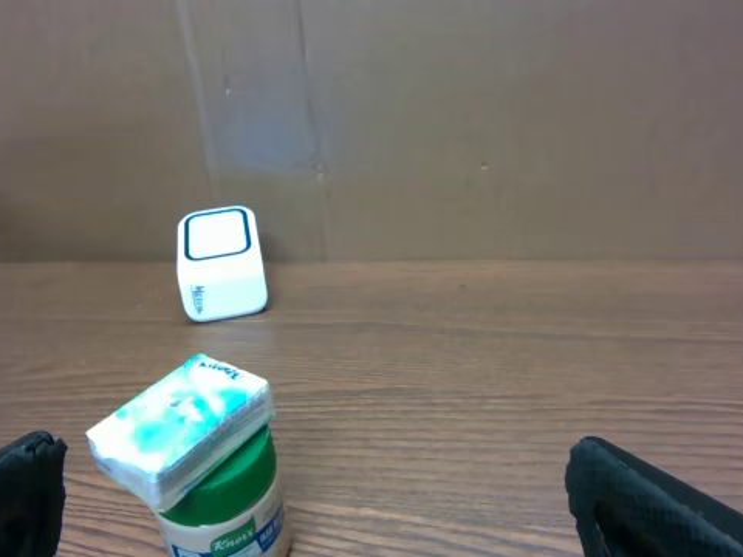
How far left/right, up/down and in/out from the fingertips is the jar at pixel column 225, row 523? -> 0.049 meters to the left, 0.131 meters down and 0.092 meters forward
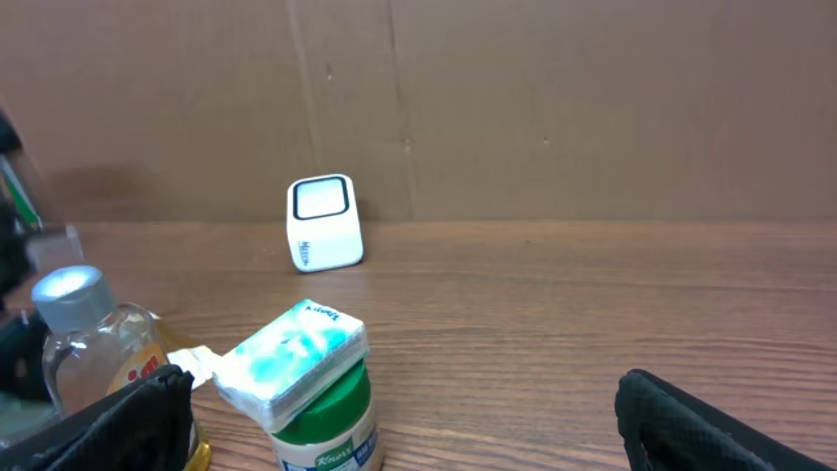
How far left/right, up/down and in/out from the fingertips is the green-lidded jar? -> 0.049 meters to the left, 0.131 meters down and 0.092 meters forward
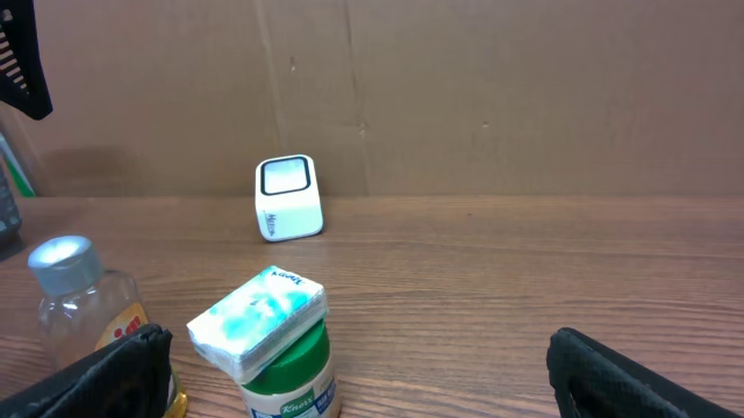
How far left/right, up/down and in/out from the fingertips is the jar at pixel column 291, row 390? -> 0.048 meters to the left, 0.129 meters down and 0.093 meters forward
